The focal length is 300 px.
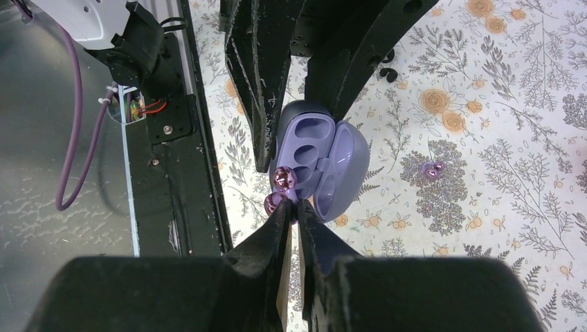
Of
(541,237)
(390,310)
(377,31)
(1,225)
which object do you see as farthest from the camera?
(1,225)

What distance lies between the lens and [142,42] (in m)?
0.378

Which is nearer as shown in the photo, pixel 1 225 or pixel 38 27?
pixel 1 225

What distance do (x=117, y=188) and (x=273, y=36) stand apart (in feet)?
1.426

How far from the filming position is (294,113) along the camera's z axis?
150mm

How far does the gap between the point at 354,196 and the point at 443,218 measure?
0.941 feet

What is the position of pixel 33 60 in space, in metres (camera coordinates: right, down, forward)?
(-0.492, -0.204, 0.555)

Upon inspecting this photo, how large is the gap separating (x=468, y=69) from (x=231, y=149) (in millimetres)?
376

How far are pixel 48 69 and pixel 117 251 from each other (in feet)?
1.237

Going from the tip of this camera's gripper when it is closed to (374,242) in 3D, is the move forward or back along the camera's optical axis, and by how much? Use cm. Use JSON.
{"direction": "forward", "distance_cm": 24.8}

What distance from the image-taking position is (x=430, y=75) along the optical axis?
1.469 ft

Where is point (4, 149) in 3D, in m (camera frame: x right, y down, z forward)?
(-0.501, -0.035, 0.509)

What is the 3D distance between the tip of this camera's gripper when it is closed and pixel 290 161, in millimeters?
26

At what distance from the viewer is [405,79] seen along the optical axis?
1.480ft

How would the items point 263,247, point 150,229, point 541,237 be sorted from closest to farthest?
1. point 263,247
2. point 541,237
3. point 150,229

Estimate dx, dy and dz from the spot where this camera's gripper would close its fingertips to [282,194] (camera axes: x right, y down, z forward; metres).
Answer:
(-0.006, -0.006, 0.004)

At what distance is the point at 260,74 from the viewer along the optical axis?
0.143 metres

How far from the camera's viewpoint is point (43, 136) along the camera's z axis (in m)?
0.506

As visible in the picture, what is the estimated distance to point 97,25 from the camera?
1.080 feet

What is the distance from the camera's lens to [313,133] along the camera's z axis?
156mm

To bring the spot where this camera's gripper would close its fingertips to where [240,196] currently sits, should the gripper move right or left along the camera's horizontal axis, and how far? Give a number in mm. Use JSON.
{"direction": "left", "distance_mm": 80}

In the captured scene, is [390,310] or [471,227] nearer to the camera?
[390,310]

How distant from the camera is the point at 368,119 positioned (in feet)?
1.450

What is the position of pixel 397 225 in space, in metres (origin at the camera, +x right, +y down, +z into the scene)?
(0.135, 0.074, 0.399)

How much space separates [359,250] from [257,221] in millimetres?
146

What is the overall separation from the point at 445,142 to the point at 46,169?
62.6cm

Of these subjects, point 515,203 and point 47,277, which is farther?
point 47,277
